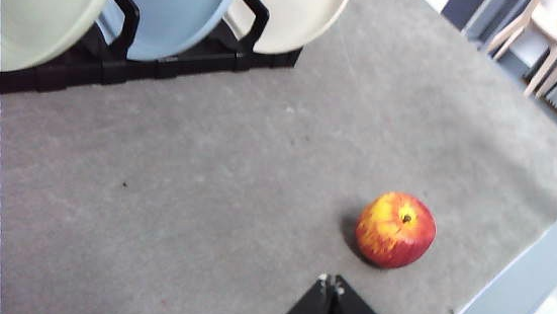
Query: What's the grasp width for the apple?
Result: Approximately 3.0 inches.
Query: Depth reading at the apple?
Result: 16.6 inches, roughly.
